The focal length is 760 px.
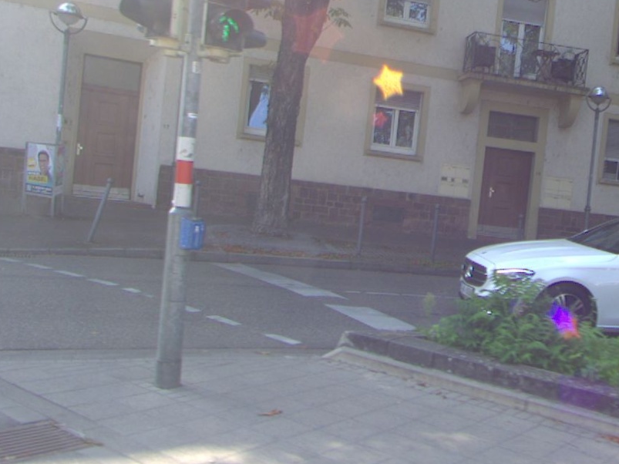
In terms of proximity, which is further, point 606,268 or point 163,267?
point 163,267

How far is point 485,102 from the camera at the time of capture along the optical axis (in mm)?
18682

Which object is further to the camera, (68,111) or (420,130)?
(420,130)

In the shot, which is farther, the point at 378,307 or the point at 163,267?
the point at 163,267

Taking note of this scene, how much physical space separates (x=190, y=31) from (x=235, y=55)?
1.14 ft

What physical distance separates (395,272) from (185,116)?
271 inches

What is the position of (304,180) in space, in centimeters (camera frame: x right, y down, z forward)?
(-8, -117, 1826)

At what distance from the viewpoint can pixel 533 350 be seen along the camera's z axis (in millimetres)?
5676

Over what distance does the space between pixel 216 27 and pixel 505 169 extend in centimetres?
1524

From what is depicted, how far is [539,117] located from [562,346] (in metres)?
14.2

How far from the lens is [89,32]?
16884 millimetres

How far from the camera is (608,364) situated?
526cm

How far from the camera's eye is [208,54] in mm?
5219

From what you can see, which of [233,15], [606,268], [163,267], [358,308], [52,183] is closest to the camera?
[233,15]

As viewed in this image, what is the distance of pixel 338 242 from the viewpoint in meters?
15.2

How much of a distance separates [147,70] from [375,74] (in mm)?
5148

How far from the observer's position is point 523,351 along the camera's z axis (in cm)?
569

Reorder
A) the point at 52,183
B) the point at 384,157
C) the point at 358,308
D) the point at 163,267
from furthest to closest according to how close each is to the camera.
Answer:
the point at 384,157, the point at 52,183, the point at 163,267, the point at 358,308

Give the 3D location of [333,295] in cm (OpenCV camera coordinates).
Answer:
(31, 76, 954)

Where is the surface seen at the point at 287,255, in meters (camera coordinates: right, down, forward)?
(-0.32, 0.38, 12.92)

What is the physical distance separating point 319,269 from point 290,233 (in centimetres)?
305

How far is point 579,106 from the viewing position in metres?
18.3

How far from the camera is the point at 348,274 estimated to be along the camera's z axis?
1204cm
